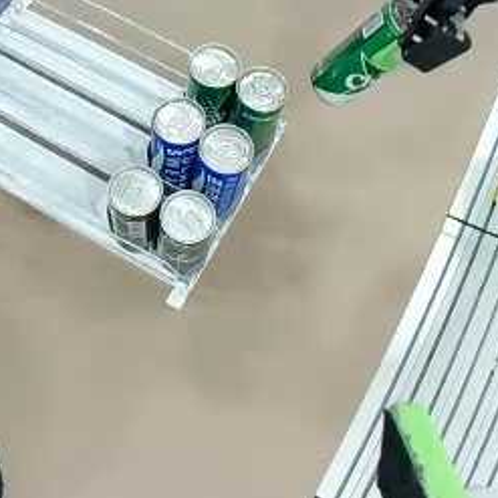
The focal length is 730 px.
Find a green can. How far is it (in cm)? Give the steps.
Pixel: (369, 53)
Edge pixels: (348, 35), (382, 73)
Apparent size = √((382 − 348)² + (73 − 35)²) = 51 px
Actual size ≈ 4.9 cm
Distance = focal length × actual size ÷ apparent size = 730 × 4.9 ÷ 51 = 70.1 cm
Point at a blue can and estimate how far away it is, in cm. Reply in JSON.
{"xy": [180, 119], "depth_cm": 68.0}
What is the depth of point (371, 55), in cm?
64.9
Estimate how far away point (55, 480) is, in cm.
68.0
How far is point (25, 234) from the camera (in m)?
0.775
